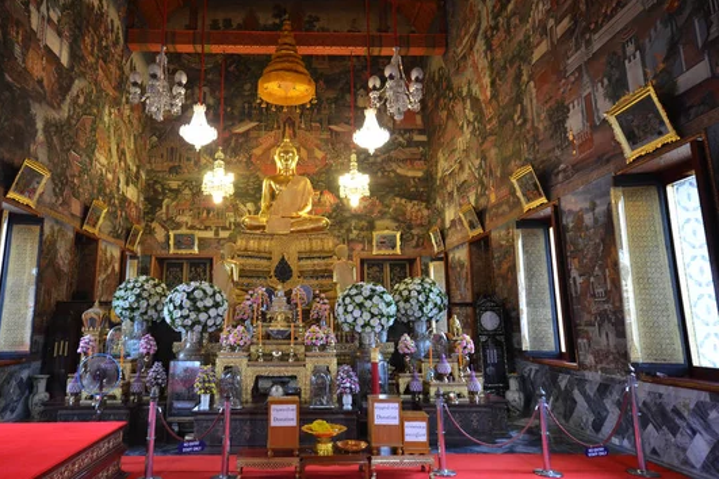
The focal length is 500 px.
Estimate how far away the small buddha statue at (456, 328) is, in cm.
659.6
